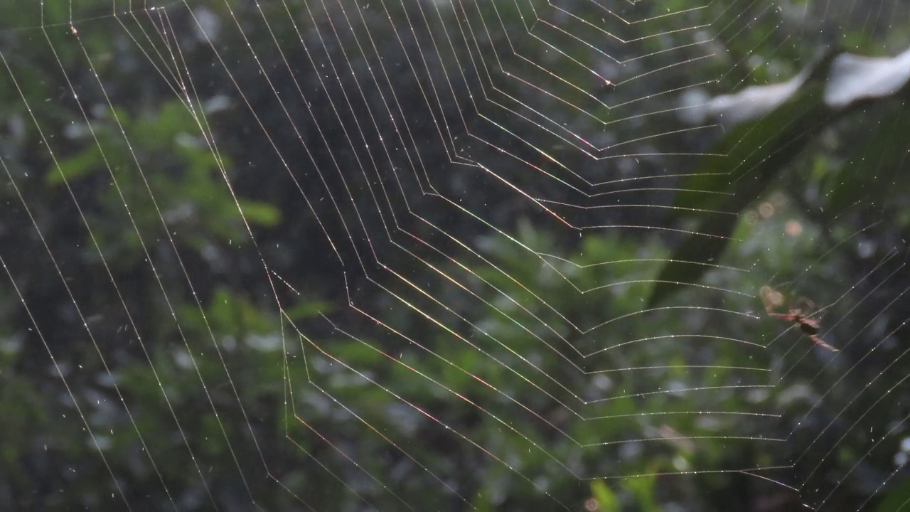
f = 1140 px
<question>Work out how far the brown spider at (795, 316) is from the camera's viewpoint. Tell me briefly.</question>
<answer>It's 28 centimetres away.</answer>
